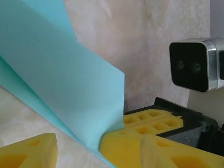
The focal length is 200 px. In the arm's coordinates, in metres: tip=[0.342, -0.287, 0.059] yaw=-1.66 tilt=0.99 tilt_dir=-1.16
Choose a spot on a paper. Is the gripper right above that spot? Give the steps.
Paper: pixel (42, 61)
Where the gripper would land: (42, 125)
Offset right in the image ~ -0.007 m
Offset up in the image ~ 0.040 m
Image right, in the arm's axes = (cos(yaw), sin(yaw)) = (cos(-1.66), sin(-1.66)) = (-0.089, -0.996)
Image up, in the arm's axes = (-sin(yaw), cos(yaw)) = (0.996, -0.089)
Move = offset right * image right + offset up * image up = -0.007 * (-0.089, -0.996) + 0.040 * (0.996, -0.089) = (0.040, 0.003) m
New position = tip + move = (0.342, -0.287) + (0.040, 0.003) = (0.382, -0.284) m
Length of the move = sqrt(0.040**2 + 0.003**2) = 0.040 m
Lined up (within 0.02 m)? 0.040 >= 0.02, so no
